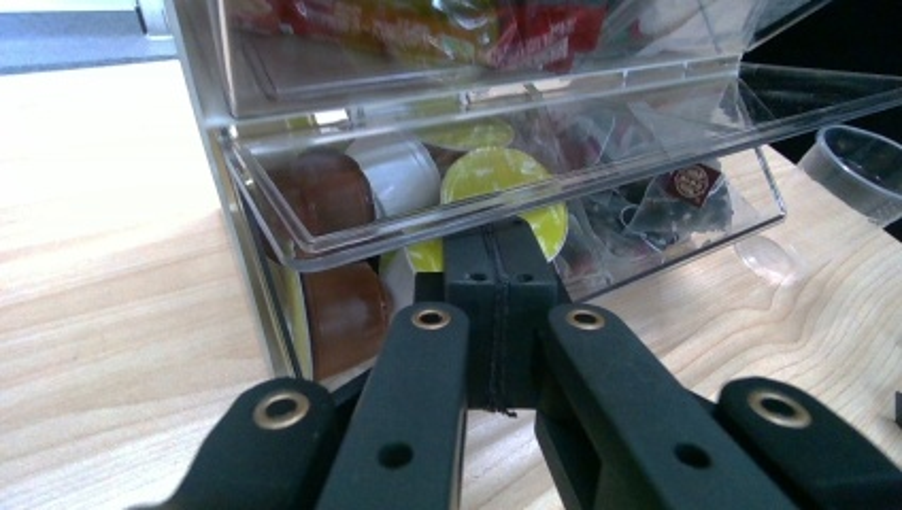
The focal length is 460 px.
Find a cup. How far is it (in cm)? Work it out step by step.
Position in the image: (392, 156)
Edges: (370, 185), (429, 154)
Span in the image = sqrt((429 - 370)^2 + (185 - 154)^2) = 67 px
Physical span ≈ 2.7 cm
Depth = focal length * physical span / span in the image = 460 * 2.7 / 67 = 18.5 cm
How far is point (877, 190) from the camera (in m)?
0.250
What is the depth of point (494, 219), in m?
0.119
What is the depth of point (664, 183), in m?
0.235
